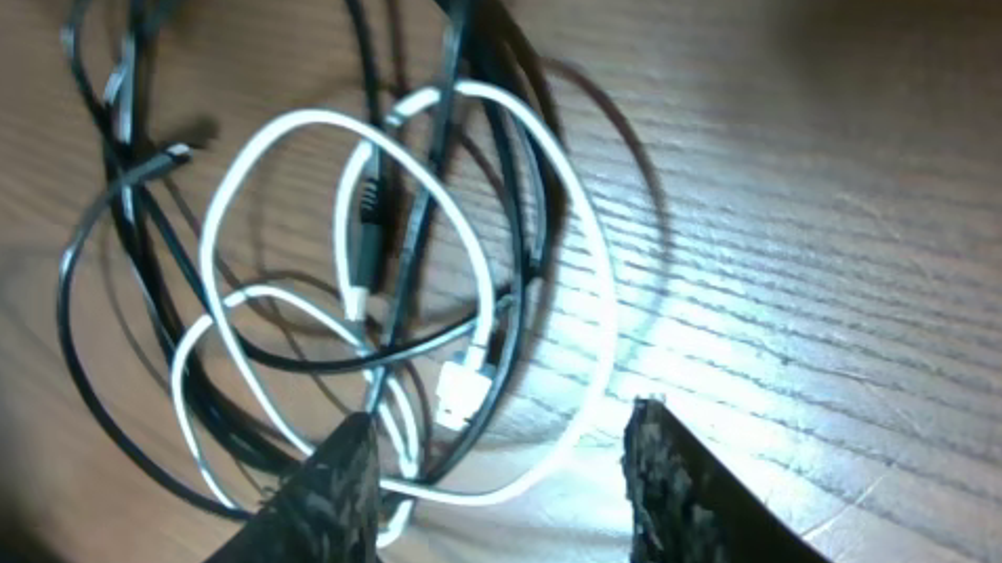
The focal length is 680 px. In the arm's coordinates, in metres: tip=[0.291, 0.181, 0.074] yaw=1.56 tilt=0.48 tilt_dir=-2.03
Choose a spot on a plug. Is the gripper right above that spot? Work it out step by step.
Plug: at (461, 389)
Spot straight below the gripper: (635, 304)
Offset right in the image: about -0.049 m
Offset up in the image: about -0.034 m
Image right, in the arm's axes = (cos(yaw), sin(yaw)) = (cos(1.56), sin(1.56)) = (0.011, 1.000)
Image up, in the arm's axes = (-sin(yaw), cos(yaw)) = (-1.000, 0.011)
Move = offset right * image right + offset up * image up = -0.049 * (0.011, 1.000) + (-0.034) * (-1.000, 0.011) = (0.033, -0.049) m
Goal = tip + move = (0.291, 0.181) + (0.033, -0.049) = (0.324, 0.132) m
Length of the move = sqrt(0.033^2 + (-0.049)^2) = 0.059 m
Lined up (within 0.02 m)? 0.059 >= 0.02, so no
